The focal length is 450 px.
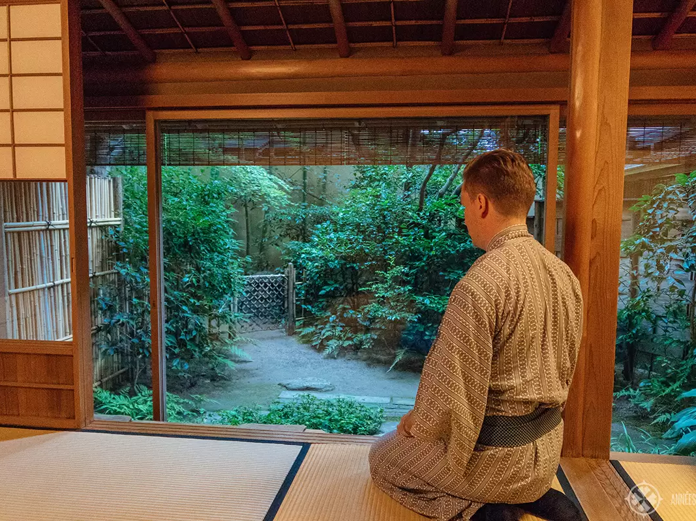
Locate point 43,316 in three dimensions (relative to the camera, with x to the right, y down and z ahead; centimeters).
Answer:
(-196, 36, 296)

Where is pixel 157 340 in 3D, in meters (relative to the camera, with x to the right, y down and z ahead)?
(-1.27, 0.53, 3.05)

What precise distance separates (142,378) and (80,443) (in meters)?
1.99

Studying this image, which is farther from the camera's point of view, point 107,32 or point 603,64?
point 107,32

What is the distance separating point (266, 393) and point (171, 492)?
101 inches

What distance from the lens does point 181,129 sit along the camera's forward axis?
3.07 metres

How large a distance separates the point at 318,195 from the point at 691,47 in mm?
2935

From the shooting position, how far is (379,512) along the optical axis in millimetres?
1631

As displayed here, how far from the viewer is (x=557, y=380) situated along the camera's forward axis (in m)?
1.43

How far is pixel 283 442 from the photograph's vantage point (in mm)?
2254

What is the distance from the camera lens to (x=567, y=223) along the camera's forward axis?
6.85 feet

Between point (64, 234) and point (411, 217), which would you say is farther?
point (411, 217)

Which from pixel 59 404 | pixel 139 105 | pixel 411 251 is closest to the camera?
pixel 59 404

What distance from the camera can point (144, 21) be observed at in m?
2.77

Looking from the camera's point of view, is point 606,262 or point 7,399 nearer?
point 606,262

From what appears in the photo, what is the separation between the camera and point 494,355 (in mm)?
1396

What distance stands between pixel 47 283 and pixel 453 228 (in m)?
2.92

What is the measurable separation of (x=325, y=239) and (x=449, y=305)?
2854 millimetres

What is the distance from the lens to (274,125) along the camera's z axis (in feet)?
9.91

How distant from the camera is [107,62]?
3000 millimetres

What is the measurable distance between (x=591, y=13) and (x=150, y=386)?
4295 millimetres

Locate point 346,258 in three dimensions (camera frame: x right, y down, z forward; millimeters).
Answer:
(-16, -15, 4075)

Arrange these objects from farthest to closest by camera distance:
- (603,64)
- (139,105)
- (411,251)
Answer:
(411,251)
(139,105)
(603,64)
